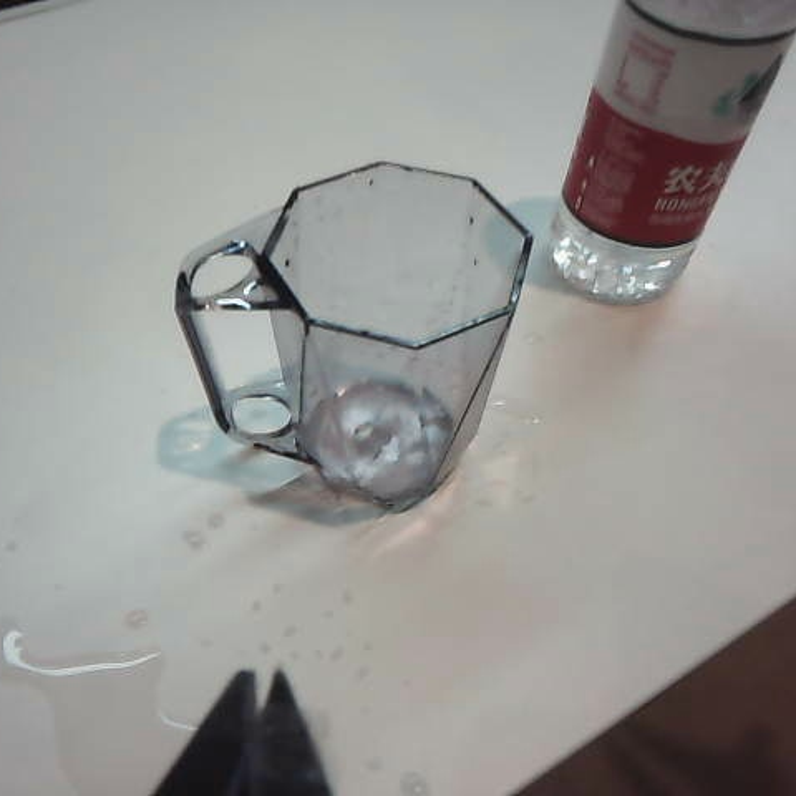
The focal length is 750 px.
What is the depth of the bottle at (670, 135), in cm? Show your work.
Real size ≈ 6.4 cm
Edges: (588, 96), (734, 165)
Size in the image = √((734 - 588)² + (165 - 96)²) = 161 px
Distance from the camera = focal length × real size / size in the image = 750 × 6.4 / 161 = 29.8 cm
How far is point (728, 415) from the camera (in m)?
0.315
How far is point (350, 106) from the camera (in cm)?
45.9
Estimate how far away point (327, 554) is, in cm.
27.6
